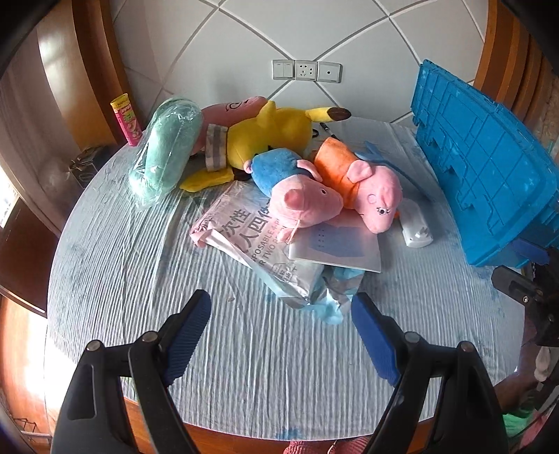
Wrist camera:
Query: What's the z-distance of the printed plastic packet @ (259, 251) from the camera? Use cm. Number only.
Result: 35
Query: Report the depth value at the surface at (270, 225). Use cm. Number only.
Result: 38
Query: Which of the flat white card @ (335, 248) and the pink plush @ (238, 108) is the camera farther from?
Result: pink plush
Query: Could you tell me how far apart the blue-bodied pig toy @ (297, 190) and the yellow plush @ (269, 134) really are? Use cm. Number only.
Result: 17
Query: distance the orange-bodied pig toy @ (363, 182) and the surface at (360, 307)
Use cm. Number only.
Result: 29
Query: From the camera's viewpoint, is the blue-bodied pig toy @ (297, 190) closer in than the yellow-and-pink can @ (126, 119)?
Result: Yes
Query: How far from the camera would you say the orange-bodied pig toy @ (363, 182) is? Use cm. Number only.
Result: 34
Query: Estimate the camera's range to the yellow plush @ (269, 134). Use cm. Number only.
Result: 40
